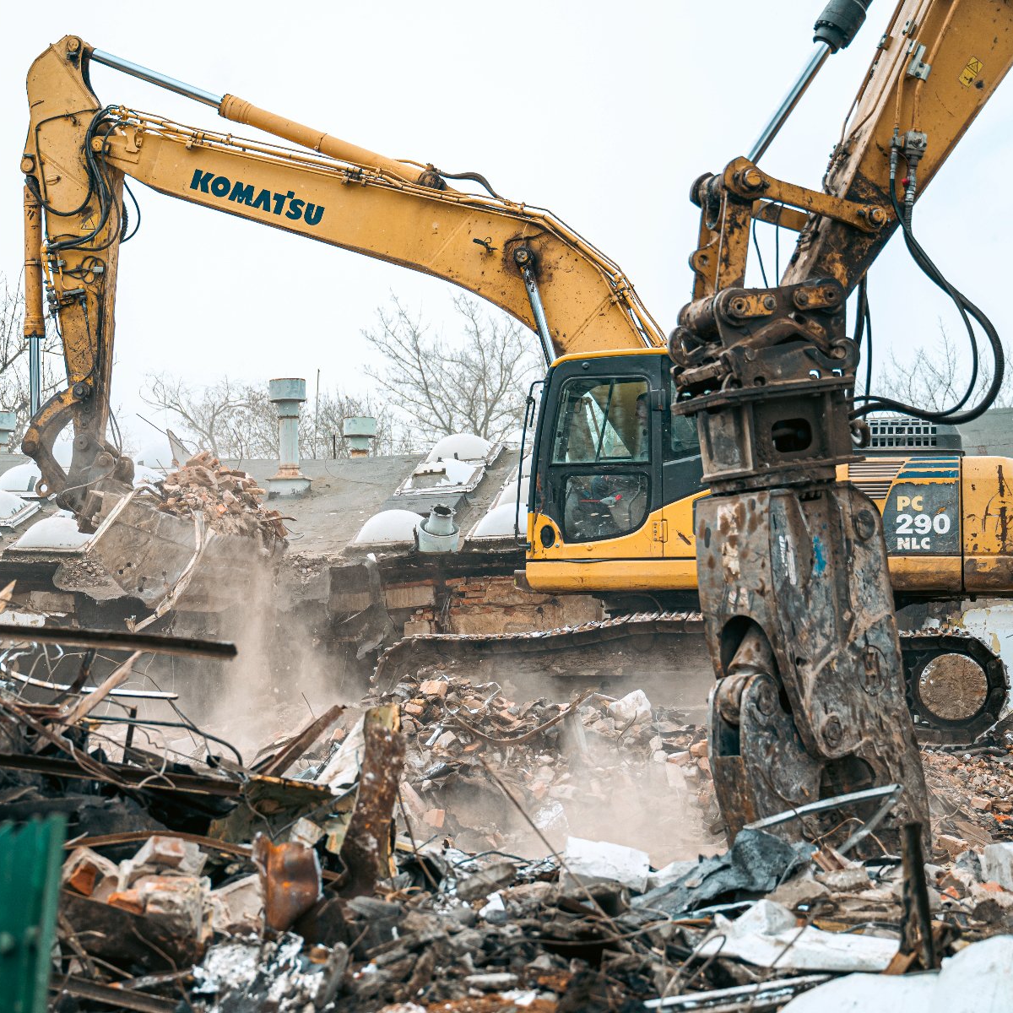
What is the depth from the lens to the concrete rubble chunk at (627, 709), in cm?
778.1
